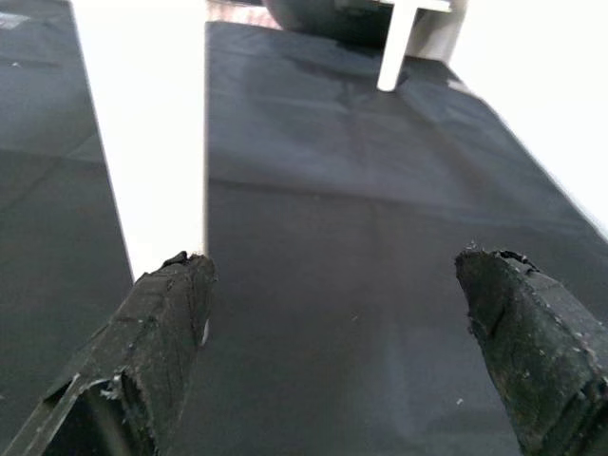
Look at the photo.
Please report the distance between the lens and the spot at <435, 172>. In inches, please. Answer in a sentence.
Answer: The spot at <435, 172> lies at roughly 15.0 inches from the camera.
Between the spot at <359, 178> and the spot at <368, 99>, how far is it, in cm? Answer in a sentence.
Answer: A string stretched from the spot at <368, 99> to the spot at <359, 178> would measure 22.4 centimeters.
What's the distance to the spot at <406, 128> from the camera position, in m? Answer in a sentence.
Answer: The spot at <406, 128> lies at roughly 0.470 meters from the camera.
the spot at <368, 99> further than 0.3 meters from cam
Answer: yes
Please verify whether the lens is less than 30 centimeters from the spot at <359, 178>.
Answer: no
